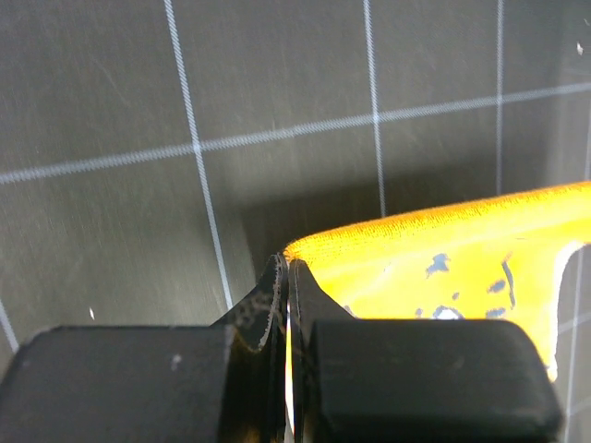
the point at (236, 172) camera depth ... 7.7 in
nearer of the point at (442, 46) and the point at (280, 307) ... the point at (280, 307)
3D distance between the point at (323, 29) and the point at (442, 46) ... 3.3 in
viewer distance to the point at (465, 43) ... 9.3 in
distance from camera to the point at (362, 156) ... 8.8 in
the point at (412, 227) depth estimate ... 7.1 in
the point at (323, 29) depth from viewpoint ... 7.8 in
